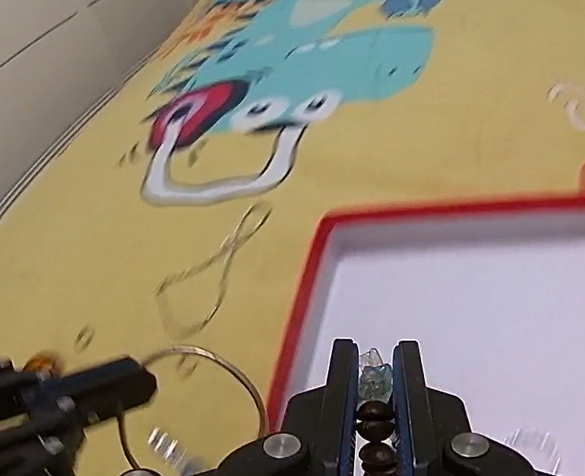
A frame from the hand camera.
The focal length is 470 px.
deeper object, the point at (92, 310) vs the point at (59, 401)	the point at (92, 310)
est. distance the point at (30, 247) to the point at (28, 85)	80 centimeters
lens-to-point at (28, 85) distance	118 centimeters
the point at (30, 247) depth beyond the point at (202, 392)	32 centimeters
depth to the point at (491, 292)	29 centimeters
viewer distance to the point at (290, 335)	30 centimeters
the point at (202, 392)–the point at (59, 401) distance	19 centimeters
